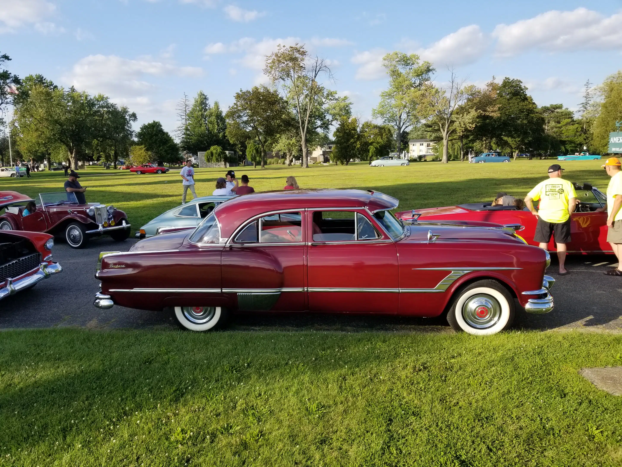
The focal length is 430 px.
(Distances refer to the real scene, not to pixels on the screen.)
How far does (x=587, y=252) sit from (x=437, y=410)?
6.05 metres

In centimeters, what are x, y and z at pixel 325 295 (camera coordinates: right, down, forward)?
(16, 69, 478)

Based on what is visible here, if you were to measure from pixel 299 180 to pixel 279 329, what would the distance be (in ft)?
87.5

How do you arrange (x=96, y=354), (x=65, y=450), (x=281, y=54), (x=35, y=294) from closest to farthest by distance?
(x=65, y=450), (x=96, y=354), (x=35, y=294), (x=281, y=54)

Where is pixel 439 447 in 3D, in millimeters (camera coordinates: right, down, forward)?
(873, 1449, 2887)

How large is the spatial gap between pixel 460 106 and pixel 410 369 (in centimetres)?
7014

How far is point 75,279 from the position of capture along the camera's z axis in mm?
7766

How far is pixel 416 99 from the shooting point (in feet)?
221

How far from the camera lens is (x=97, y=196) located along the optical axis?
2167 centimetres

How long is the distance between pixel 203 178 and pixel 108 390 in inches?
1314

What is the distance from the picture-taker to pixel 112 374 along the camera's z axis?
3.96 metres

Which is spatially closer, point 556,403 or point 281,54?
point 556,403

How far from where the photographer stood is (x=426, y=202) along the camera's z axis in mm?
15859

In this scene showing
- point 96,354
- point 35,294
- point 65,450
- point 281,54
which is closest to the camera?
point 65,450

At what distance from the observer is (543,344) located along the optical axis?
4.35m

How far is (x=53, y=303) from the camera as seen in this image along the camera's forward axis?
254 inches

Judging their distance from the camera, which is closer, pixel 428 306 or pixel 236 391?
pixel 236 391

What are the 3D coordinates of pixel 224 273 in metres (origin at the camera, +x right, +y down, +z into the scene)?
(-0.98, 0.45, 4.80)

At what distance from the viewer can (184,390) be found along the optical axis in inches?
144

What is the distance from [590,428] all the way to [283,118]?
68751 millimetres

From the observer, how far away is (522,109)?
7488 cm

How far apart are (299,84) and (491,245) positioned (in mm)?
61148

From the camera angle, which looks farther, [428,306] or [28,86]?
[28,86]
